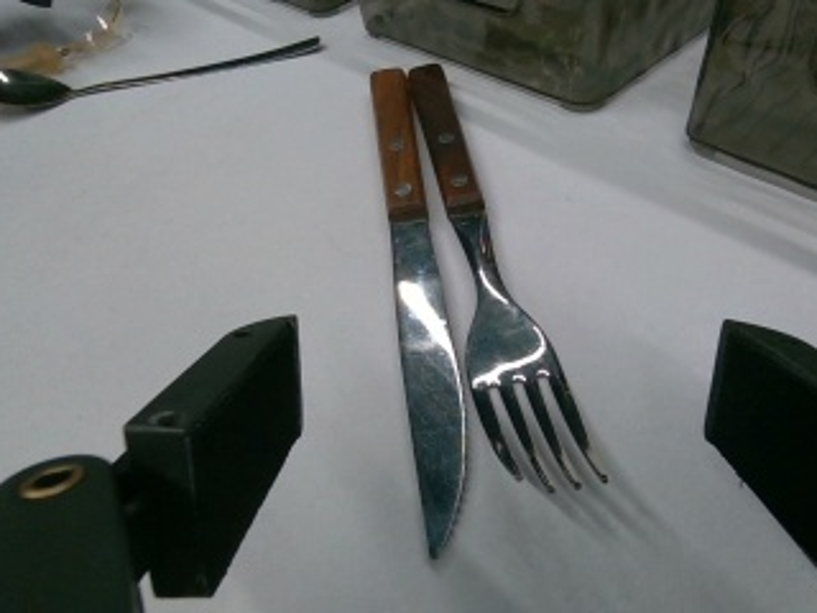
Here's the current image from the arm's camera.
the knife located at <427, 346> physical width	0.014 m
